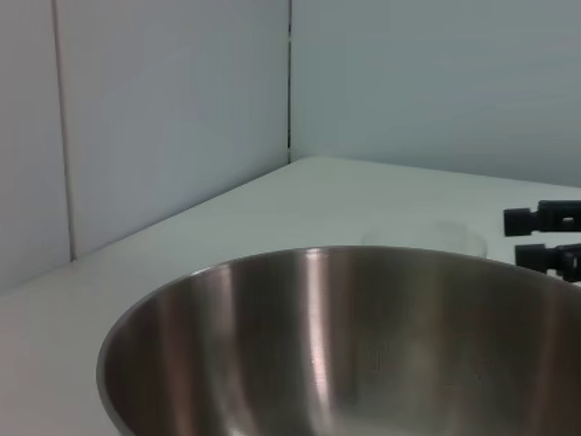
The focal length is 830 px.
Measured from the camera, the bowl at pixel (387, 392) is 41.3 cm away.
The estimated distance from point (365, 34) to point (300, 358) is 59.9 cm.
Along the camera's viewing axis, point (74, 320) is 55.2 cm out.
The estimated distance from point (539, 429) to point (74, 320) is 31.0 cm.
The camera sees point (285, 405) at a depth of 40.4 cm.
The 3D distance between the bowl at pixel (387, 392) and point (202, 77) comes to 45.7 cm.
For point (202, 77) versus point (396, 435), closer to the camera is point (396, 435).
